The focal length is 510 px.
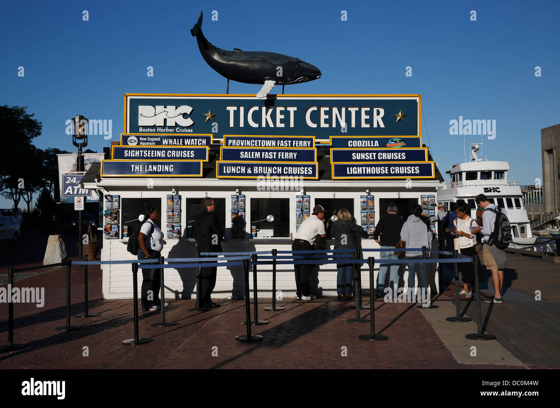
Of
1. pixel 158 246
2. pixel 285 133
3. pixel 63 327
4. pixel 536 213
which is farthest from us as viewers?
pixel 536 213

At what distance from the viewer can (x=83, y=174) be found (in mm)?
18672

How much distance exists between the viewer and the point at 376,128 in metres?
12.9

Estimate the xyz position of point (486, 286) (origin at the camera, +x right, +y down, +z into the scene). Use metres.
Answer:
(5.16, 2.08, 12.81)

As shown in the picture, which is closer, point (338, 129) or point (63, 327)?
point (63, 327)

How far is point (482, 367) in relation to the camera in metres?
5.98

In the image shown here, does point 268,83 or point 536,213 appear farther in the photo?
point 536,213

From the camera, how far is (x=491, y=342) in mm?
7199

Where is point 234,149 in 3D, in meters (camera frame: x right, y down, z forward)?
(-1.05, -1.26, 11.70)

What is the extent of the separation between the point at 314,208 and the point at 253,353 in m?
4.82

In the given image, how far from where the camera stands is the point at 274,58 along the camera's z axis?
1408 centimetres

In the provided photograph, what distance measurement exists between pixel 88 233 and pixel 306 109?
1796 cm

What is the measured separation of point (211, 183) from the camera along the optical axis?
1142 centimetres

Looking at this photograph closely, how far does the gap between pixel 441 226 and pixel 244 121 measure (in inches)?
296

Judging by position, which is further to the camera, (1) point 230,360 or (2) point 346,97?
(2) point 346,97

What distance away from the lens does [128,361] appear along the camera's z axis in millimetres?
6461

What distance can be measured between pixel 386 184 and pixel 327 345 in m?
5.33

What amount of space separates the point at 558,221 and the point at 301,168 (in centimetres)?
4358

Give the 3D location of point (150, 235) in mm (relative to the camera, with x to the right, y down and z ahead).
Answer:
(-2541, 623, 10070)

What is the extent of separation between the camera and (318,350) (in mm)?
6840

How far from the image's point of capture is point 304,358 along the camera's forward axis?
650 centimetres

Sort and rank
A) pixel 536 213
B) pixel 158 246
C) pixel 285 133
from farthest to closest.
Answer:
1. pixel 536 213
2. pixel 285 133
3. pixel 158 246

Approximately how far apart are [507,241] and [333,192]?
386 centimetres
